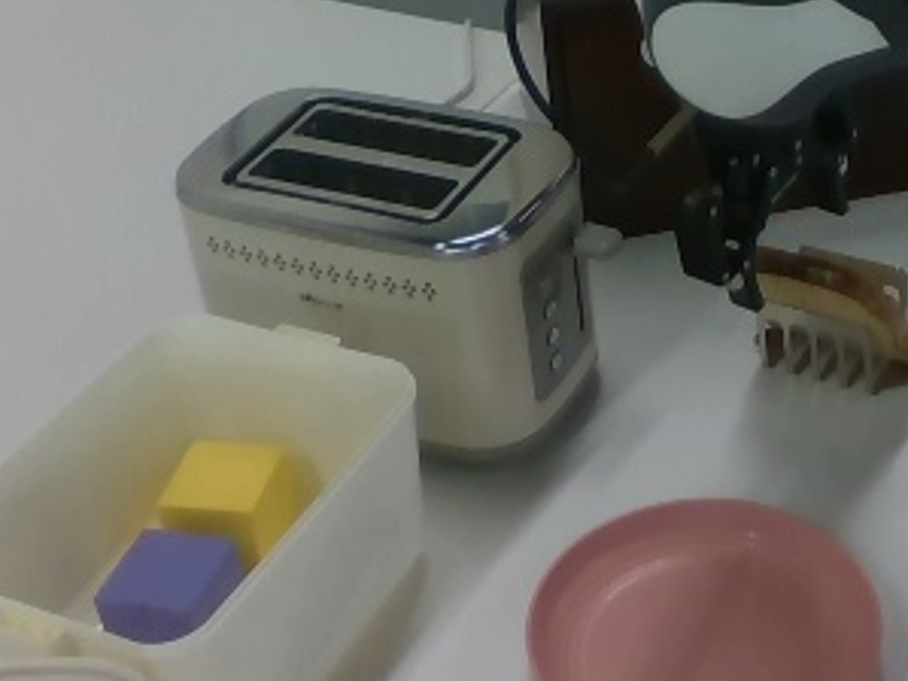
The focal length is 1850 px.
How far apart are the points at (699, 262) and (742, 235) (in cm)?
2.9
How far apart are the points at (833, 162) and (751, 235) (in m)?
0.085
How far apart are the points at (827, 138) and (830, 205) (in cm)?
4.7
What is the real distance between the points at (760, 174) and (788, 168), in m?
0.028
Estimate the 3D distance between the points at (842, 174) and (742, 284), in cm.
10.1
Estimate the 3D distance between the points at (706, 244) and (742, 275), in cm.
4.1
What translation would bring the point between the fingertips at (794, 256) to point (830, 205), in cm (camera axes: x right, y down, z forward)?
2.5, -3.2, 1.8
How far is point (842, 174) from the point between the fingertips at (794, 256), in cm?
5.8
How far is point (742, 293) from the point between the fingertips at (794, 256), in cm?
5.9
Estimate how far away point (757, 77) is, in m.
0.839
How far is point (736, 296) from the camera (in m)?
1.100
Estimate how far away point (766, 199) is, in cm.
107.0
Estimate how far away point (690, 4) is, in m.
0.837
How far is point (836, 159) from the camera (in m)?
1.122
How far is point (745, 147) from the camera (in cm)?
103.5
